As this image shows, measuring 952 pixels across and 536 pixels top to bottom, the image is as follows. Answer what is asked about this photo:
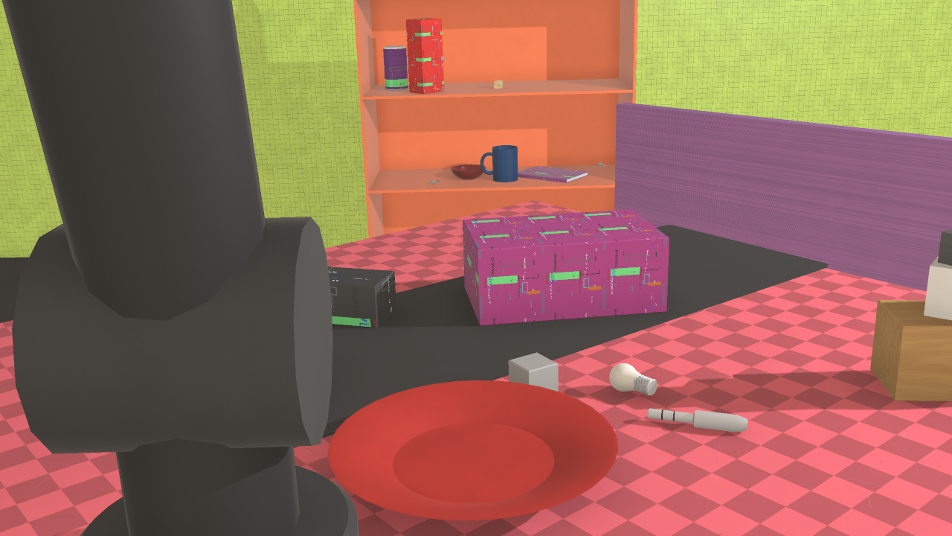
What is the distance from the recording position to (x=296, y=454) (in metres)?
0.574

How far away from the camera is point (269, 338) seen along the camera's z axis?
14.16 inches

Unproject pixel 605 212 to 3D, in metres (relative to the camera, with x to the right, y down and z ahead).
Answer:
(0.120, -0.051, 0.858)

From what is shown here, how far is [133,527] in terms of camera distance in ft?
1.336

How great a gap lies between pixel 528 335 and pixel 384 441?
0.697 feet

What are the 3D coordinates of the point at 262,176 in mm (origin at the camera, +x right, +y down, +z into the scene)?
(-892, -382, 3879)

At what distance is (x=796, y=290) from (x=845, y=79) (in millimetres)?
3216

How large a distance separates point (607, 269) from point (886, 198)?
426 millimetres

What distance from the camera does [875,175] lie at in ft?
3.348

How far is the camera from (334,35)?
370.2cm

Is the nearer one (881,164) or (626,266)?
(626,266)

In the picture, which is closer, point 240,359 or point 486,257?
point 240,359

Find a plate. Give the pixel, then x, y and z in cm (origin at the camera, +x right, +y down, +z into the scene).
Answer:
(472,450), at (-0.2, 11.1, 56.5)

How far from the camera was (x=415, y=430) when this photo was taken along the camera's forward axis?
588 mm

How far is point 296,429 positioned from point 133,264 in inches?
3.62

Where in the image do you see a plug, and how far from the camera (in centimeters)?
[703,419], 58.7 centimeters

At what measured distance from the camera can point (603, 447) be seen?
541mm

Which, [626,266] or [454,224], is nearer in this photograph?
[626,266]

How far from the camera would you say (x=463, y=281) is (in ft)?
2.909
